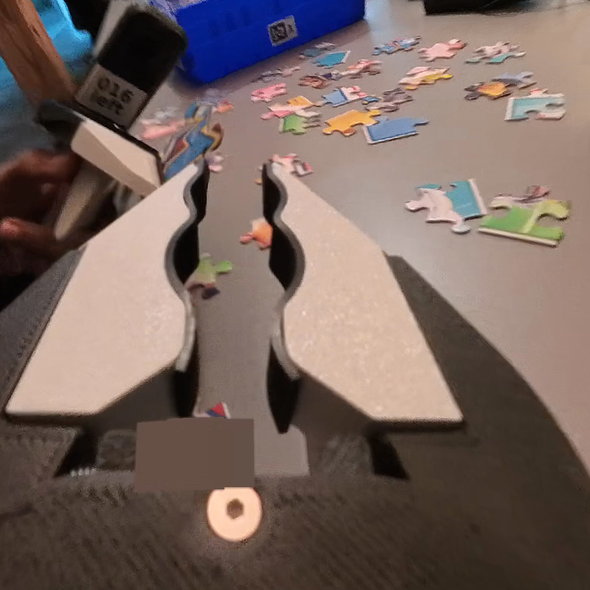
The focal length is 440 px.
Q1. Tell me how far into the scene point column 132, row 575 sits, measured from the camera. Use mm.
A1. It's roughly 50 mm from the lens.

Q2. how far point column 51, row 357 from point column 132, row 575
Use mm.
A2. They're about 36 mm apart.

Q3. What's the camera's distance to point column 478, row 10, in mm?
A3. Approximately 508 mm.

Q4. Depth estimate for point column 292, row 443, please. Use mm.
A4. 202 mm from the camera.

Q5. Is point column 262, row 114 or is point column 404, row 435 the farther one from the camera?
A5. It's point column 262, row 114.

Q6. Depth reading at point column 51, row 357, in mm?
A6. It's about 70 mm away.

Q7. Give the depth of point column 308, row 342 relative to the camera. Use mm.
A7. The depth is 78 mm.

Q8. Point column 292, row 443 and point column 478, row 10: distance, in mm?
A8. Around 554 mm.

